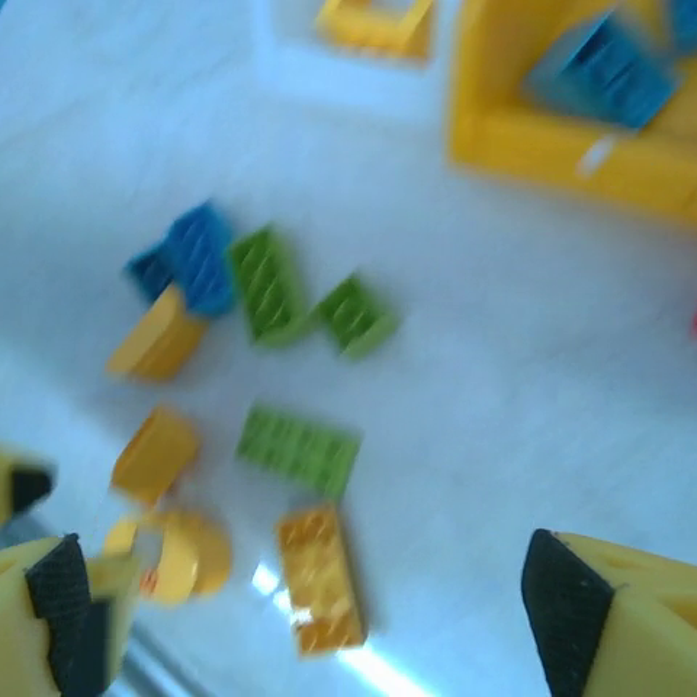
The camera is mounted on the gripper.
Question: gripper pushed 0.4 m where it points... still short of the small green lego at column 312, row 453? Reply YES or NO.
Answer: NO.

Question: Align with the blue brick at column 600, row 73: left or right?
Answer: Confirmed: right.

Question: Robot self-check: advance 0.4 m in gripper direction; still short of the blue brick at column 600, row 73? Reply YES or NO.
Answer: NO.

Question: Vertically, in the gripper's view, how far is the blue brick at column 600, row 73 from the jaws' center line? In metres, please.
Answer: Approximately 0.072 m up.

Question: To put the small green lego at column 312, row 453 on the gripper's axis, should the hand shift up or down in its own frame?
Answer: Shift down.

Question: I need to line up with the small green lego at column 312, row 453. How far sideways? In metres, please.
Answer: Something like 0.007 m to the right.

